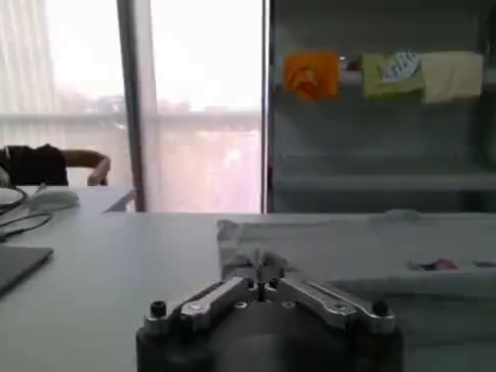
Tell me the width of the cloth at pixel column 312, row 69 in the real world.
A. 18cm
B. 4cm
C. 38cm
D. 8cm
A
